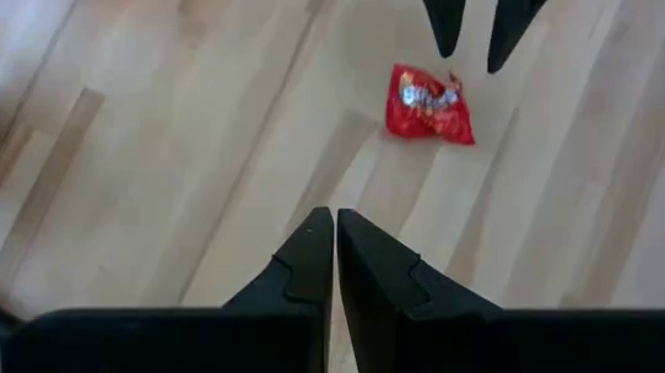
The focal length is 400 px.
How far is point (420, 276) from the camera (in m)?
0.07
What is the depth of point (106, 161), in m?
0.35
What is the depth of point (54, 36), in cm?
36.5
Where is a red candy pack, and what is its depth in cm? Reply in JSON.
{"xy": [427, 113], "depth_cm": 32.1}
